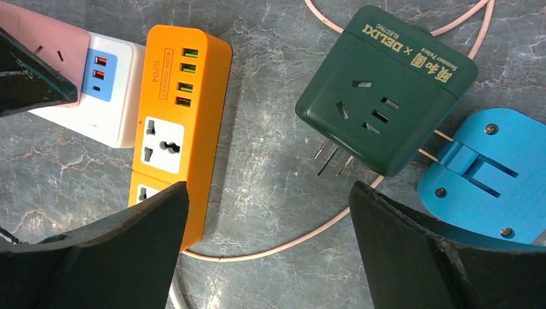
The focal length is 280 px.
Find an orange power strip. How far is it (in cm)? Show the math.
Pixel: (188, 56)
Edge pixels: (136, 132), (216, 143)
Size in pixels = √((216 - 136)² + (143 - 132)²) = 81 px
Real size ≈ 5.6 cm
Distance from the camera = focal length × real size / size in pixels = 280 × 5.6 / 81 = 19.4 cm
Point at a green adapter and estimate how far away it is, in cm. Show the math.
Pixel: (393, 80)
Edge pixels: (346, 150), (426, 30)
Size in pixels = √((426 - 346)² + (150 - 30)²) = 144 px
Real size ≈ 5.8 cm
Distance from the camera = focal length × real size / size in pixels = 280 × 5.8 / 144 = 11.3 cm
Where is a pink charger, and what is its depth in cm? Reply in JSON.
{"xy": [55, 40], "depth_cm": 18.9}
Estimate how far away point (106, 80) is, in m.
0.203
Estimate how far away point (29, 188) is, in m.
0.296
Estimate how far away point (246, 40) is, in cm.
19.5
